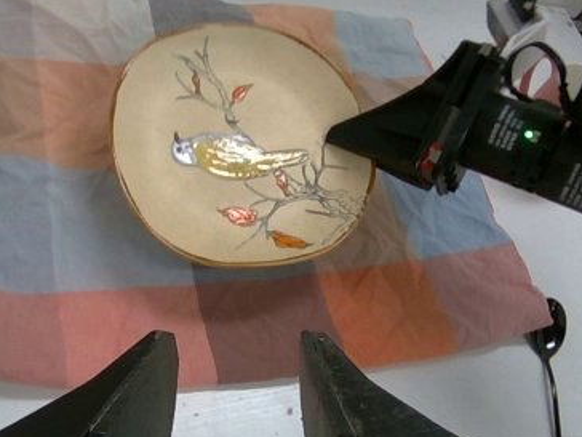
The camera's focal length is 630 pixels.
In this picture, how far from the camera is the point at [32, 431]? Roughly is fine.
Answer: 8 centimetres
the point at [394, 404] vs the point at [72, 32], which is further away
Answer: The point at [72, 32]
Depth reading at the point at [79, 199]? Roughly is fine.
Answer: 47 centimetres
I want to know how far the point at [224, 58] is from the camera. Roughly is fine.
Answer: 51 centimetres
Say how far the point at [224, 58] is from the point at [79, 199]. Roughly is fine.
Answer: 16 centimetres
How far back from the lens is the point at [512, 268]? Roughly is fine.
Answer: 57 centimetres
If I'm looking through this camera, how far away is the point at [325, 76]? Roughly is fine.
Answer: 52 centimetres
